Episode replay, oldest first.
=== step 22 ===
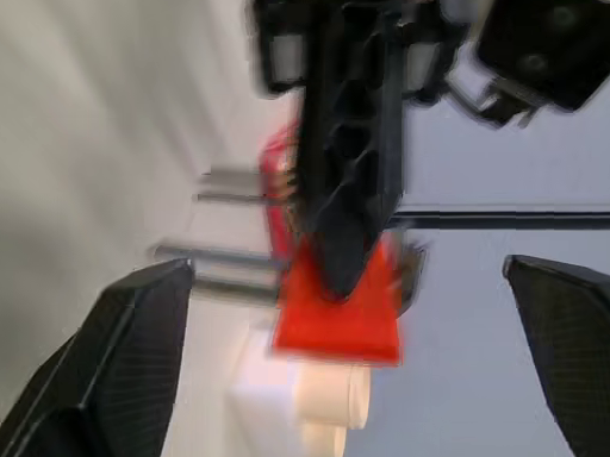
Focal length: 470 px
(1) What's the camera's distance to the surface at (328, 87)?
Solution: The camera is 11.3 centimetres from the surface at (328, 87).
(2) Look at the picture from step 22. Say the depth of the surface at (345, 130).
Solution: The depth is 11.1 centimetres.
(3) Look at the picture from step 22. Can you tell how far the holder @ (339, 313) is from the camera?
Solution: Around 11.1 centimetres.
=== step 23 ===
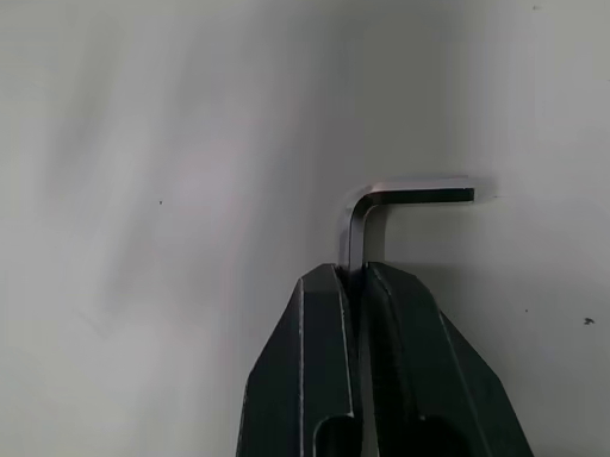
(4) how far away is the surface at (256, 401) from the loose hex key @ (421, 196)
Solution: Looks like 5.7 centimetres.
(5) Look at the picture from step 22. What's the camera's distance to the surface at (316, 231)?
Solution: 10.8 centimetres or so.
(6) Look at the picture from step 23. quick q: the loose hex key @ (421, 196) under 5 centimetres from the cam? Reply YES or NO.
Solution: NO
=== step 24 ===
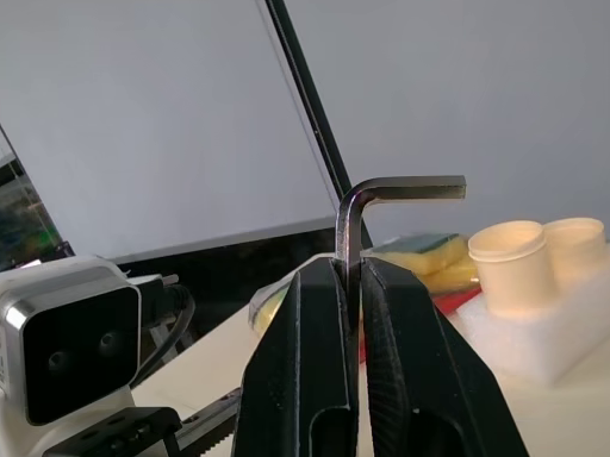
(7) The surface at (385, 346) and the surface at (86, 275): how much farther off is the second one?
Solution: About 6.7 centimetres.
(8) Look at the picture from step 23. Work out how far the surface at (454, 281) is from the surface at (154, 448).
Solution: Estimated: 8.0 centimetres.
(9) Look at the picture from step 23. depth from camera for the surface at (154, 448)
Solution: It's 11.0 centimetres away.
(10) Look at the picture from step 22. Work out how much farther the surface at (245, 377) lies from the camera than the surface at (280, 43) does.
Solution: 25.2 centimetres behind.
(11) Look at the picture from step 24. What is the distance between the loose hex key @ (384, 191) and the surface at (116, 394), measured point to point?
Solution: Around 11.5 centimetres, point to point.
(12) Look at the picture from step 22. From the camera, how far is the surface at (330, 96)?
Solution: 11.2 centimetres or so.
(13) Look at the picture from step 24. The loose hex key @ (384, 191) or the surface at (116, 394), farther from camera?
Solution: It would be the surface at (116, 394).
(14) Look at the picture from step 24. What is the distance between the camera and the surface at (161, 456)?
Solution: I'd estimate 13.6 centimetres.
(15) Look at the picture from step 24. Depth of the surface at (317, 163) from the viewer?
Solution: Its depth is about 102.8 centimetres.
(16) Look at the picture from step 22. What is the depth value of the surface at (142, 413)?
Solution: Around 7.0 centimetres.
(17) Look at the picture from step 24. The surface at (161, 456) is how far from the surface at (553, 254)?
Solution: About 34.9 centimetres apart.
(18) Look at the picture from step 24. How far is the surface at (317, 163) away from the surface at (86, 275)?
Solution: Looks like 90.7 centimetres.
